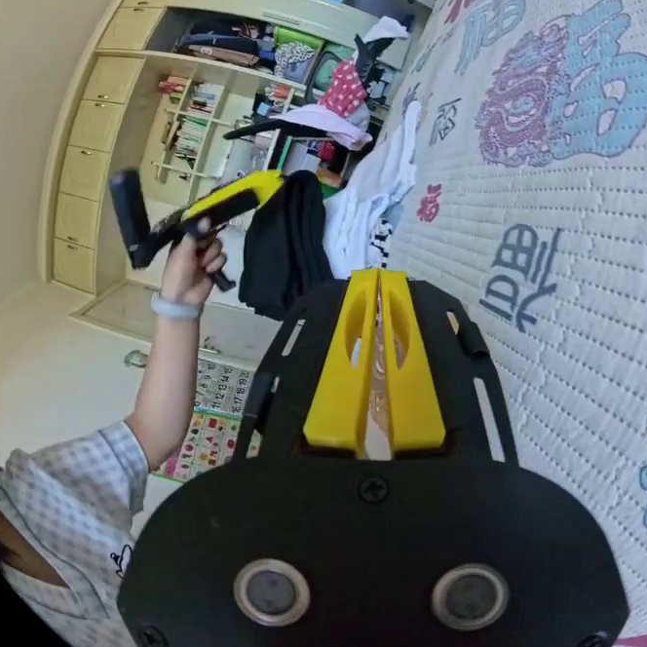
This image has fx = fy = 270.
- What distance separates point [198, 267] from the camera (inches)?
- 12.3 in
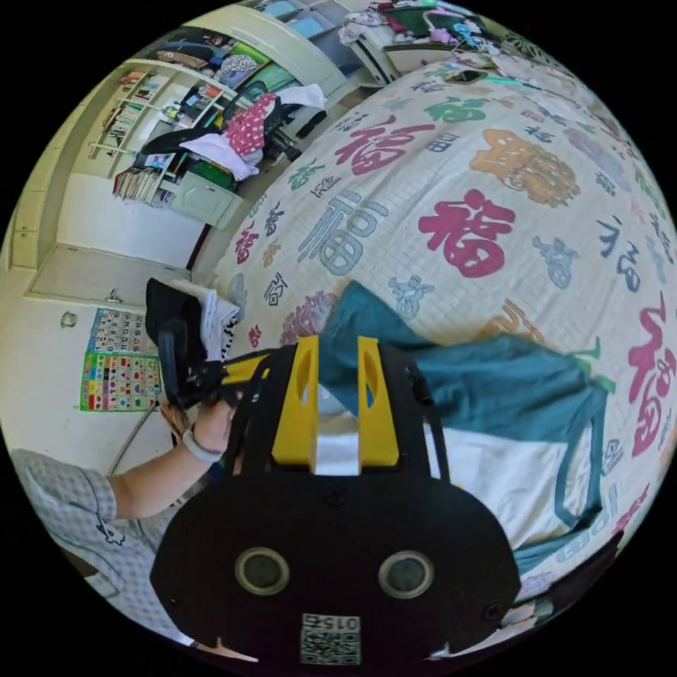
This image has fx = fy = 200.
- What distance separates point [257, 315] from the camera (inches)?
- 14.2 in
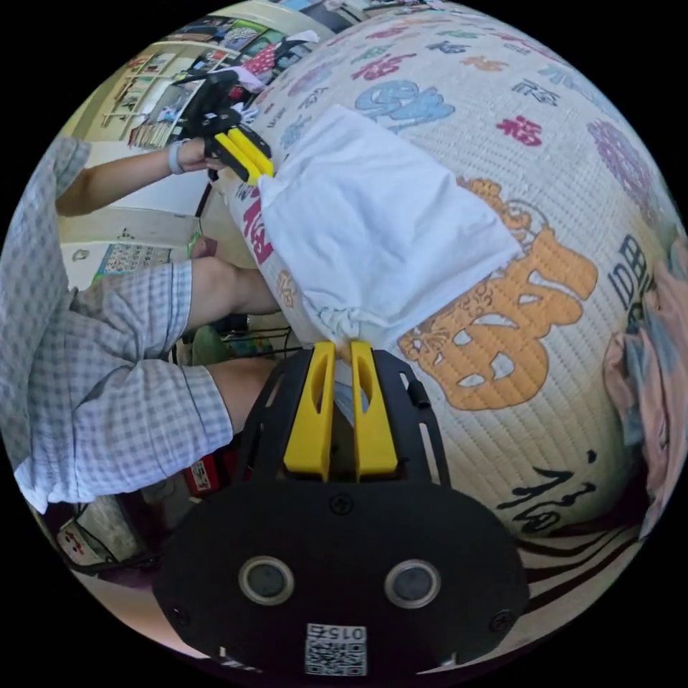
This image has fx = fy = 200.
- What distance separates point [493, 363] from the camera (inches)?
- 4.4 in
